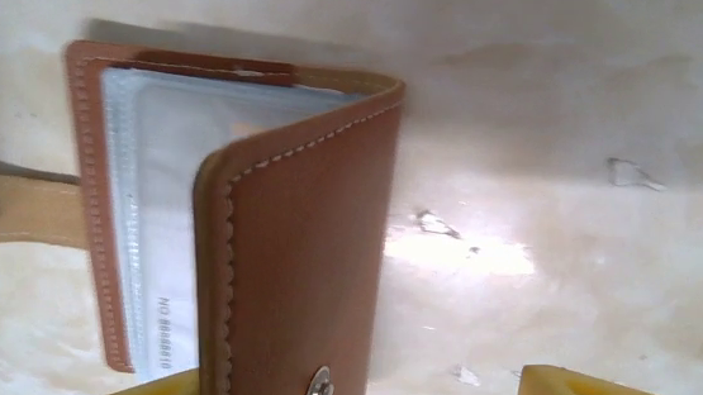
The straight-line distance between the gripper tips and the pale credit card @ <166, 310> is 7.6 cm.
